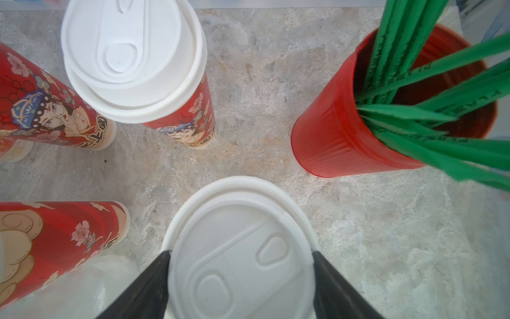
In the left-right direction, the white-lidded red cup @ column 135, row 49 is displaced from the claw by 64 mm to the left.
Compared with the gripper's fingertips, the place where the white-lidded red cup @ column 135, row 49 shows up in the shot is higher.
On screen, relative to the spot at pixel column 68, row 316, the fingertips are higher.
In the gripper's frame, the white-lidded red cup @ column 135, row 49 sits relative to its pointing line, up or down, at 95 mm up.
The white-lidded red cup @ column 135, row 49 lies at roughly 103 mm from the camera.
